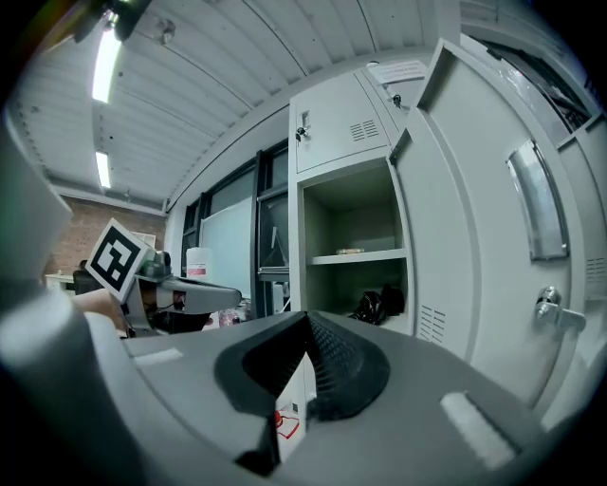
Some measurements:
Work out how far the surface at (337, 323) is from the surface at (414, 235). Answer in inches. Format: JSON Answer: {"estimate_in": 9}
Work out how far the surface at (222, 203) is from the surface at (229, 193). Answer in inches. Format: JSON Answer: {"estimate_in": 10}
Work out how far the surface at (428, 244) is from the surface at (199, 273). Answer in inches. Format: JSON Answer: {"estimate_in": 58}
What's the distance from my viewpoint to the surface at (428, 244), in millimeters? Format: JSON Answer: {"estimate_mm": 188}
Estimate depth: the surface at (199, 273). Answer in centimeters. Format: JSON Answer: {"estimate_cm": 110}
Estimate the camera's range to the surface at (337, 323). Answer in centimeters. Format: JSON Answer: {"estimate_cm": 8}
